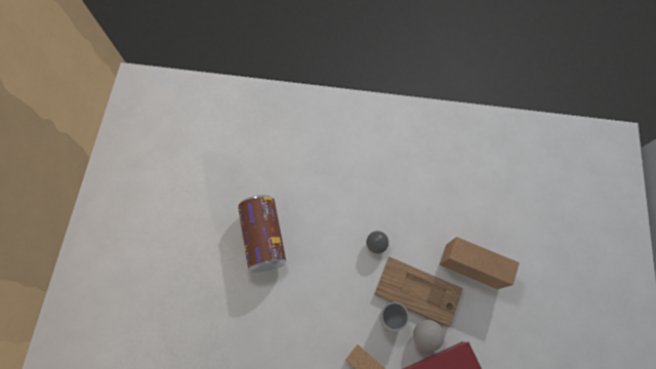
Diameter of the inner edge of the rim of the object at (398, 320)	40 millimeters
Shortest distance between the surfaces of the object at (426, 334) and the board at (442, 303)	6 millimeters
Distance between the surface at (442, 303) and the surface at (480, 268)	92 millimeters
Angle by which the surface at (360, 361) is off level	0°
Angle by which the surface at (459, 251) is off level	0°
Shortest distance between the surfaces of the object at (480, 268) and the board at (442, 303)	25 millimeters
